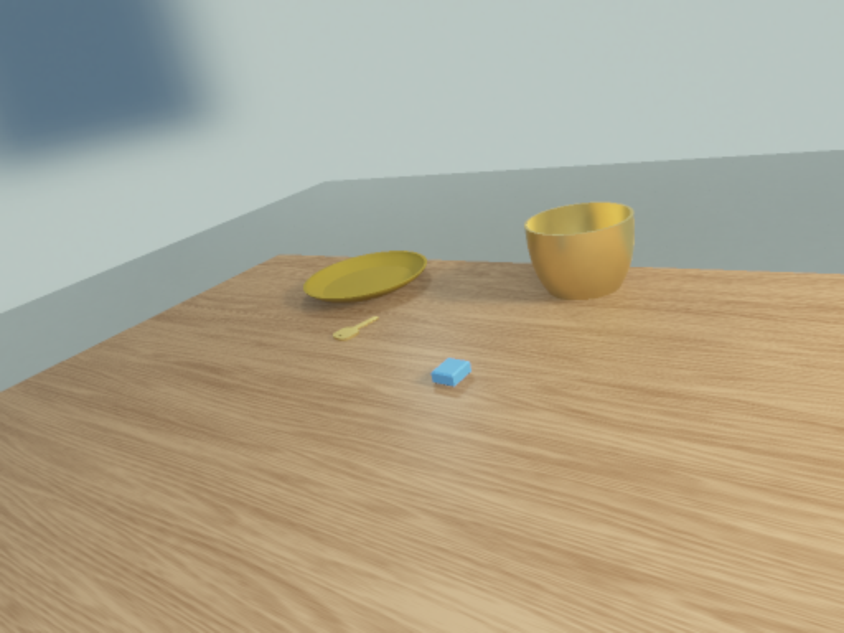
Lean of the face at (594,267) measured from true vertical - 10°
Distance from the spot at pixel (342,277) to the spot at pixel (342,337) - 188 mm
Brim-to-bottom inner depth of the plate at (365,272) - 13 mm
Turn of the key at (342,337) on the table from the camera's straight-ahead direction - 52°
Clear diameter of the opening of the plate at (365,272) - 149 mm
